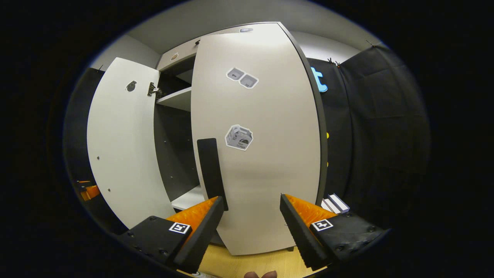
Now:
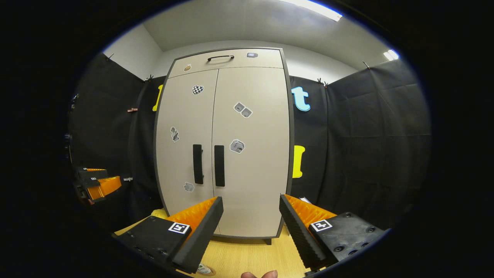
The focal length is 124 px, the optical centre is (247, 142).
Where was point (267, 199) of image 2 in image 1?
hidden
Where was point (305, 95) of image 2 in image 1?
[319, 75]
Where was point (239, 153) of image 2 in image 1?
[244, 148]
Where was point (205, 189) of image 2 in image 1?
hidden
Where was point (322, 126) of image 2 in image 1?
[344, 108]
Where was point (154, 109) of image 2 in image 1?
hidden
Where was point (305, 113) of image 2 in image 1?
[323, 94]
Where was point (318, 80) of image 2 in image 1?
[329, 60]
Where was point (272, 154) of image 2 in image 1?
[302, 145]
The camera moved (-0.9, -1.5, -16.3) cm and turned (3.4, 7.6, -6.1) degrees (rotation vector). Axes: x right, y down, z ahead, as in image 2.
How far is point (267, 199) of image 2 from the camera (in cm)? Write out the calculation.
In image 1: hidden, so can't triangulate
Estimated depth ≈ 36.6 cm
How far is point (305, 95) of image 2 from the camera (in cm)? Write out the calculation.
In image 1: (319, 75)
Lens distortion: too large to triangulate
Estimated depth ≈ 114.0 cm
